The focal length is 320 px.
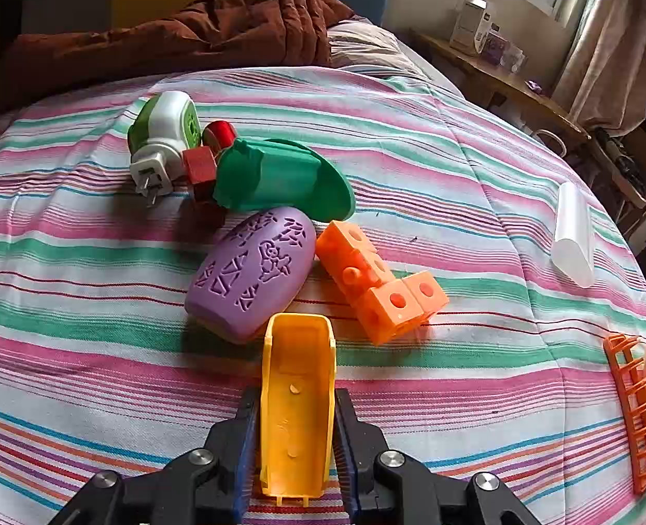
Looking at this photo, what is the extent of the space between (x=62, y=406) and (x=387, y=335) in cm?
14.7

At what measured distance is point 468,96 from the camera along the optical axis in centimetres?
70.1

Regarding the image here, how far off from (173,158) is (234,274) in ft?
0.296

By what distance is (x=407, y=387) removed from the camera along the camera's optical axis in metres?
0.131

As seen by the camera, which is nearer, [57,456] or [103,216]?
[57,456]

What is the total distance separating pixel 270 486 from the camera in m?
0.093

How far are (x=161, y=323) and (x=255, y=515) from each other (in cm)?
9.1

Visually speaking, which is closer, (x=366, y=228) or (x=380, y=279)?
(x=380, y=279)

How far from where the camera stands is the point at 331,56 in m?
0.403

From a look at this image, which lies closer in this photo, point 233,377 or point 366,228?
point 233,377

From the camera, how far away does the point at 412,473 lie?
2.61 inches

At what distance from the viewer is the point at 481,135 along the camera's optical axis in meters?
0.351

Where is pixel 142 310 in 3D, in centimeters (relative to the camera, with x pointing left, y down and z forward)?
(8.3, 2.0, 13.0)

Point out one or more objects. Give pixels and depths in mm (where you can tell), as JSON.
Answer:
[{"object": "white translucent tube", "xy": [573, 236]}, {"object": "green hat-shaped toy", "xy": [281, 179], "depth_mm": 150}, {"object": "green-white plug", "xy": [161, 137], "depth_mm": 157}, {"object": "wooden side table", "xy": [503, 80], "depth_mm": 646}, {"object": "orange rack", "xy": [639, 412]}]

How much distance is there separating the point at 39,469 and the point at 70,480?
1.8cm

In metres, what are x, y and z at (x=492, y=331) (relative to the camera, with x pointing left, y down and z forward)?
(-0.097, 0.036, 0.161)

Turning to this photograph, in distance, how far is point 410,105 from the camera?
336 millimetres

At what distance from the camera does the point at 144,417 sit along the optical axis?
100 millimetres
